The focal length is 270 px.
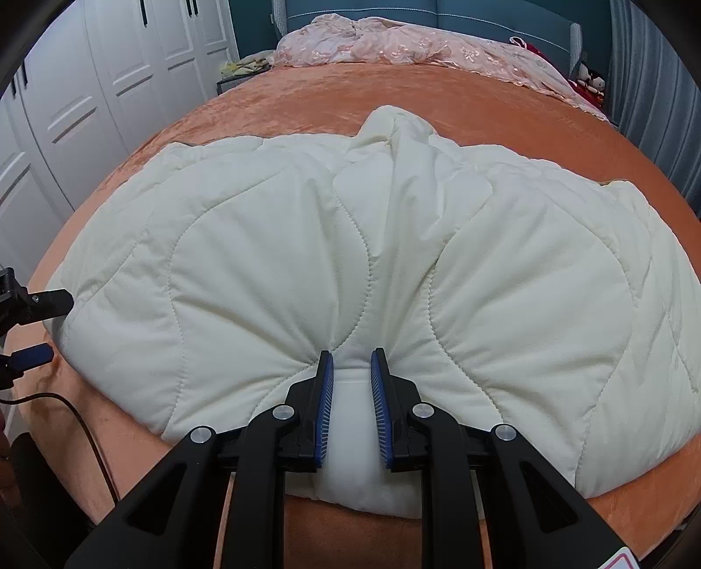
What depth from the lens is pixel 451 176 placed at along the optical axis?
13.1 cm

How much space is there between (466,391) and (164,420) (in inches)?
5.60

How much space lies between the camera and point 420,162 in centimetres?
13.5

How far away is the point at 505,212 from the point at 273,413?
12.6cm

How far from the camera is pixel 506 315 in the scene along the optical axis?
97mm

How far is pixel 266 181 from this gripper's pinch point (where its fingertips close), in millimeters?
112

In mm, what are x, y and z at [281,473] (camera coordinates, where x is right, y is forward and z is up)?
(-18, 56, -46)

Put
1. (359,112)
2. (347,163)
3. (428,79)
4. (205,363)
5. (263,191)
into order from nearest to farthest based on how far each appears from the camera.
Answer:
1. (205,363)
2. (263,191)
3. (347,163)
4. (359,112)
5. (428,79)

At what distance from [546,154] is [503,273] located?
359 millimetres

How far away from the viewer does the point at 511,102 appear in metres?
0.485

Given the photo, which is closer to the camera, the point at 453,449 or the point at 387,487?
the point at 453,449

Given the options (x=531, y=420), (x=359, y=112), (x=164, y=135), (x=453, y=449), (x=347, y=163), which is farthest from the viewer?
(x=164, y=135)

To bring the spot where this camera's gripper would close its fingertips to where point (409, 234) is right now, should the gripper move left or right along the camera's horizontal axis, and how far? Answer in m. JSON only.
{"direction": "right", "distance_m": 0.024}

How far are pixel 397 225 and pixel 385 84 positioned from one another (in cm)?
64.5

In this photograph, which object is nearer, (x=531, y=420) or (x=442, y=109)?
(x=531, y=420)

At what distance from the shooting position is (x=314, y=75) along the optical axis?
68.6 centimetres

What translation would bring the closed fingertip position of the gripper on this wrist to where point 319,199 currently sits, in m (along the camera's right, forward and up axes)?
(-0.018, 0.005, 0.085)

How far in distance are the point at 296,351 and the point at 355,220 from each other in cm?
6.7

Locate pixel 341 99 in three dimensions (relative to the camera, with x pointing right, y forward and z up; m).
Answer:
(-0.021, 0.443, 0.390)

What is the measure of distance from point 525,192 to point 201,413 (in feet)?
0.632

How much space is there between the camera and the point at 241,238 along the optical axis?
0.409 ft

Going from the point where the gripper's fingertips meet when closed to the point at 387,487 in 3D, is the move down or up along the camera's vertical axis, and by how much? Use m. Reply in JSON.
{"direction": "down", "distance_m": 0.039}

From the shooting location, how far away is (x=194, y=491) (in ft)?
0.139

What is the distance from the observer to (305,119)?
37.3cm

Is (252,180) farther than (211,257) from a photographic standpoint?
Yes

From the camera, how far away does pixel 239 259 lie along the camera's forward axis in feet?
0.398

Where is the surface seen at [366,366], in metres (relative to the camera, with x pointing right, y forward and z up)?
(0.006, 0.115, -0.032)
